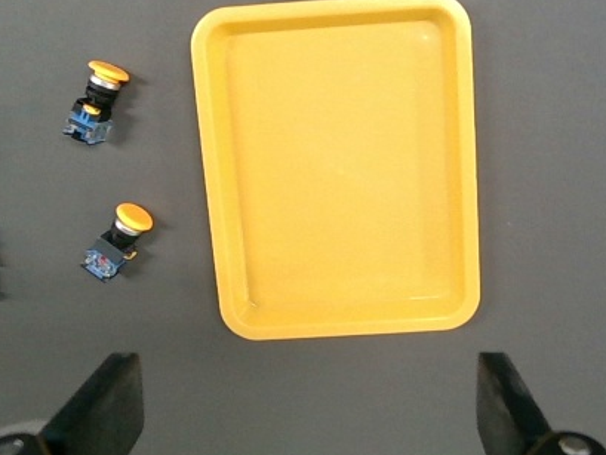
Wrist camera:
Which is it in the photo: is the yellow button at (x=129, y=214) to the left or to the right of the yellow tray at (x=337, y=101)?
left

Is the yellow tray at (x=337, y=101) thinner than 0.12 m in width?
no

Take the yellow button as the reference point: in the frame, is the yellow tray at (x=337, y=101) up or down from it?
up

